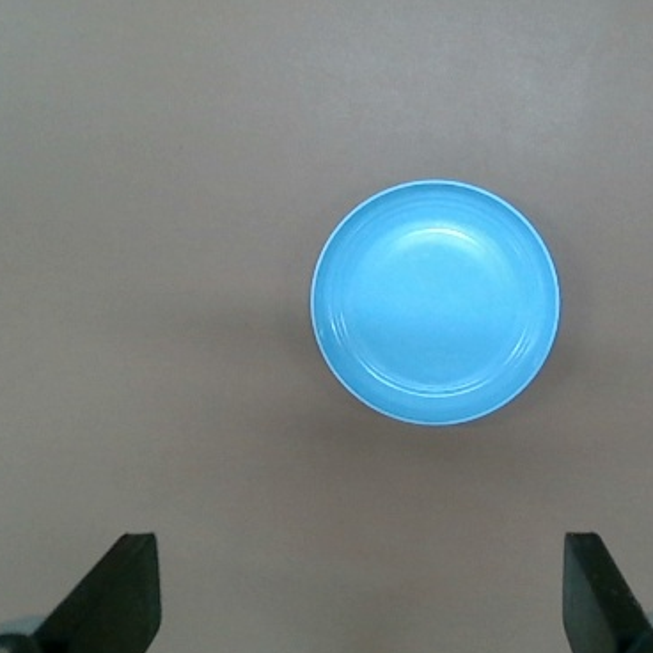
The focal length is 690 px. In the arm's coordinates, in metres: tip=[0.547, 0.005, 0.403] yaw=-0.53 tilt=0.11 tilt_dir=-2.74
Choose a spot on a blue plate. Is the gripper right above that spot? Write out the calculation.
Blue plate: at (435, 304)
Going straight down, the gripper lands at: (425, 278)
Gap right in the picture ≈ 0.008 m
Gap up in the picture ≈ -0.022 m
Picture right, in the arm's axes = (cos(yaw), sin(yaw)) = (cos(-0.53), sin(-0.53)) = (0.863, -0.506)
Picture up, in the arm's axes = (-sin(yaw), cos(yaw)) = (0.506, 0.863)
Move = gap right · picture right + gap up · picture up = 0.008 · (0.863, -0.506) + (-0.022) · (0.506, 0.863) = (-0.004, -0.023) m
Target = tip + move = (0.547, 0.005) + (-0.004, -0.023) = (0.543, -0.018) m
Distance to move = √((-0.004)² + (-0.023)²) = 0.023 m
Lined up (within 0.02 m)? 0.023 ≥ 0.02, so no
